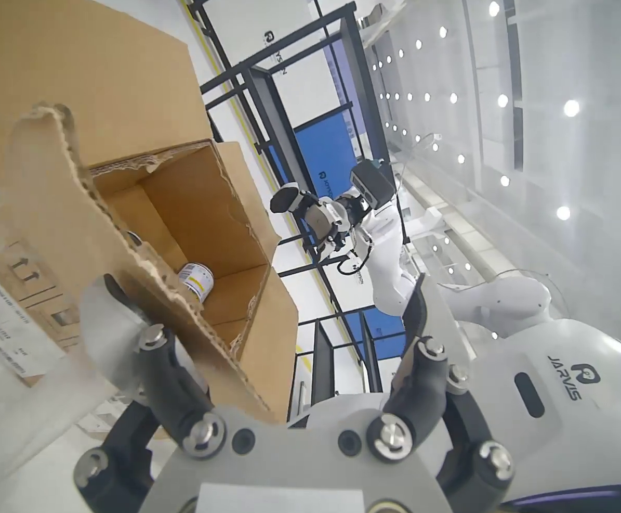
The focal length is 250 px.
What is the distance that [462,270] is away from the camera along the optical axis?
5238 mm

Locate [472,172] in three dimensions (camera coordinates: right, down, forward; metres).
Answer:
(3.292, -1.693, 5.146)

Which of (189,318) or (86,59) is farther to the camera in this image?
(86,59)

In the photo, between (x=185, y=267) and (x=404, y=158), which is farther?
(x=404, y=158)

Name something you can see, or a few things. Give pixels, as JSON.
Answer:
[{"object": "paper label", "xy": [11, 320]}]

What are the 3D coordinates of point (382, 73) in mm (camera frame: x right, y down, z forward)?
(1530, -3891, 5357)

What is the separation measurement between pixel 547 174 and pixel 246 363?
5578mm

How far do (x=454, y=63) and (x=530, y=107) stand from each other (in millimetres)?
1507

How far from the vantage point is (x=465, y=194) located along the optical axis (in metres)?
5.51

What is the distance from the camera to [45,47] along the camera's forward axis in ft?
0.44

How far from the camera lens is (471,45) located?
3977 millimetres

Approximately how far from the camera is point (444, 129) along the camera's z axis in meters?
5.28

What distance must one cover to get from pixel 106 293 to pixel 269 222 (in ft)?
1.53

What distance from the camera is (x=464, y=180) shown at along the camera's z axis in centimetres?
540.7

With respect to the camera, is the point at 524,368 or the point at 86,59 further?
the point at 524,368

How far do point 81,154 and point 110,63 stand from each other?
0.306ft

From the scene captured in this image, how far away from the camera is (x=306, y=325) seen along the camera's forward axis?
9.134 ft

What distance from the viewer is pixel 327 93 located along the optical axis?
2.66 metres
